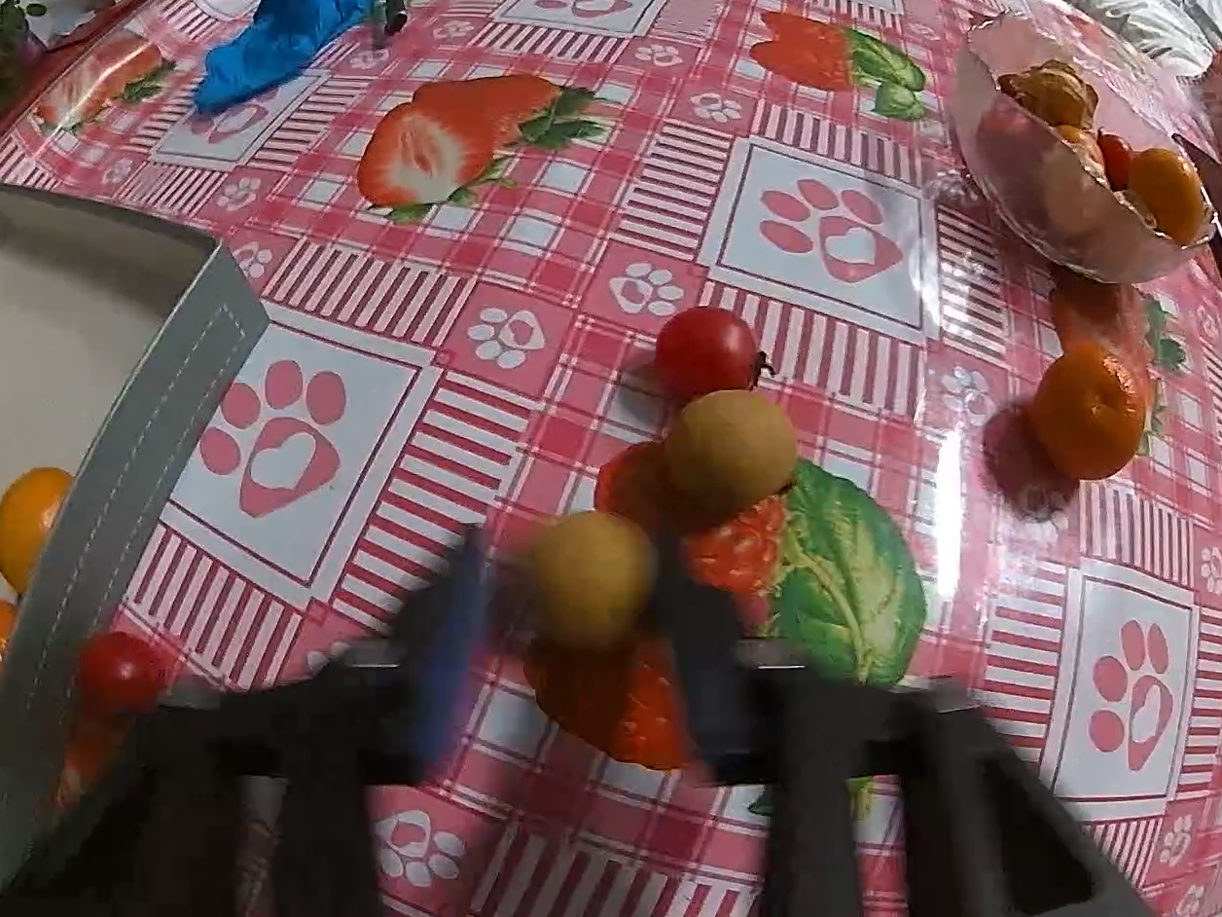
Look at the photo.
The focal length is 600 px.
Could you tell me the width of the round yellow fruit?
=> about 2.4 cm
Looking at this photo, is the round yellow fruit or the red tomato farther from where the picture was taken?
=> the red tomato
